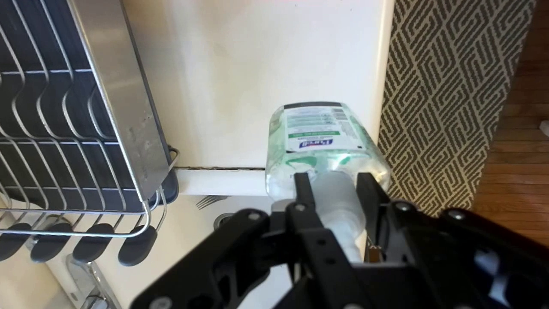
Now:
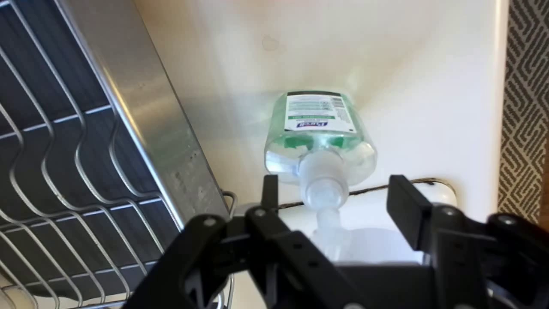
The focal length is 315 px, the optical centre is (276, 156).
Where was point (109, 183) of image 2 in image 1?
[84, 124]
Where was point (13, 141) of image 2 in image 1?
[17, 79]
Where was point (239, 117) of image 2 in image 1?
[191, 96]
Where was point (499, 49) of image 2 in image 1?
[375, 91]
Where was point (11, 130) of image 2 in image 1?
[16, 69]
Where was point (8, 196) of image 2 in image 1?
[7, 117]
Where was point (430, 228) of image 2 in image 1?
on the gripper
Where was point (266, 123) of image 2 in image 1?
[210, 105]
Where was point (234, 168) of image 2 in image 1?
[182, 132]
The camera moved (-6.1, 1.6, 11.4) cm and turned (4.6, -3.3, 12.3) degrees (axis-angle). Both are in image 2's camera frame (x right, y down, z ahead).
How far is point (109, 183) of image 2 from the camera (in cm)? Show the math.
In image 1: (84, 124)
Lens distortion: small
Without the rotation = (84, 124) rotated by (-4.6, 3.3, -12.3) degrees = (108, 188)
Parallax in y = 188 - 183 = 5 px, too small to triangulate
Estimated depth ≈ 27.6 cm
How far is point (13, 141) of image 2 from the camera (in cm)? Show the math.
In image 1: (17, 79)
Lens distortion: small
Without the rotation = (17, 79) rotated by (-4.6, 3.3, -12.3) degrees = (41, 160)
Parallax in x = 41 - 13 = 28 px
Pixels from centre = 41 - 276 = -235 px
Depth = (focal length · move right - pixels from centre · move ahead) / parallax = (315 · (-6.1) - (-235) · 11.4) / 28 = (-1921.5 - (-2679)) / 28 = 757.5 / 28 = 27.1 cm
